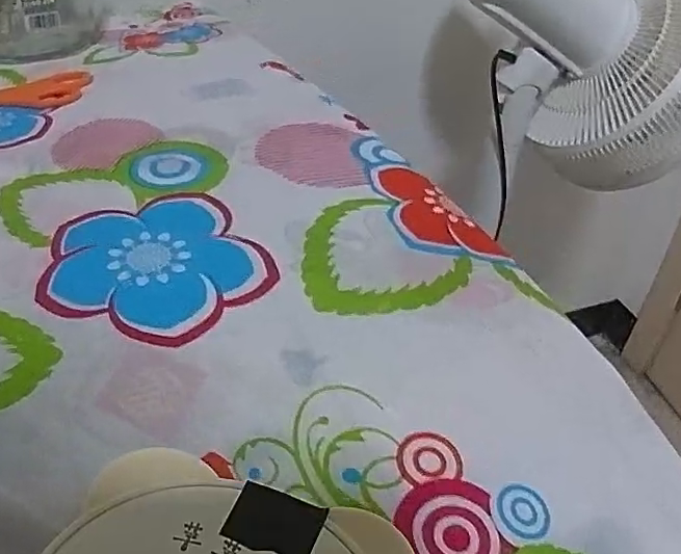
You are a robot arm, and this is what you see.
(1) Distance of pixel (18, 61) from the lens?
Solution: Approximately 38.6 centimeters
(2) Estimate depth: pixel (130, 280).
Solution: Approximately 20.5 centimeters
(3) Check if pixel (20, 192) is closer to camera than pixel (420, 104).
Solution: Yes
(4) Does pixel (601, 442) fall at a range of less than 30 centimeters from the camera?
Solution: Yes
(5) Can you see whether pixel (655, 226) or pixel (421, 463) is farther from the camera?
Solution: Pixel (655, 226)
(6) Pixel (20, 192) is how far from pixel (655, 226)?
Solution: Approximately 115.2 centimeters
